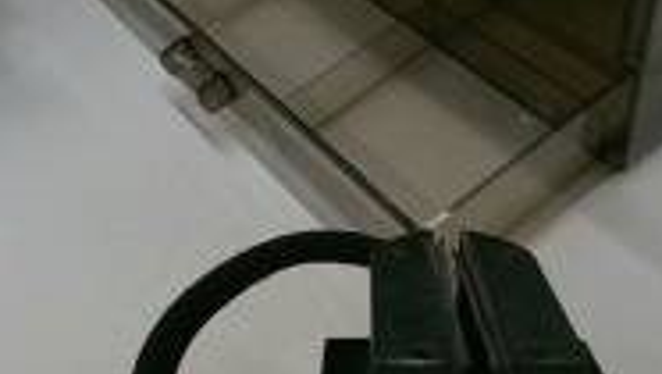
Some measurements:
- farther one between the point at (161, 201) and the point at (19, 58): the point at (19, 58)
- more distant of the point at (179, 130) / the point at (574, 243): the point at (179, 130)
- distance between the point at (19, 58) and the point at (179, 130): 3.4 in
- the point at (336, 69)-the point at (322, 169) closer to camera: the point at (322, 169)
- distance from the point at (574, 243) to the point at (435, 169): 1.9 in
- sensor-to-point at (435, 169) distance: 9.2 in
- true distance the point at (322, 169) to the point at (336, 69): 2.3 in
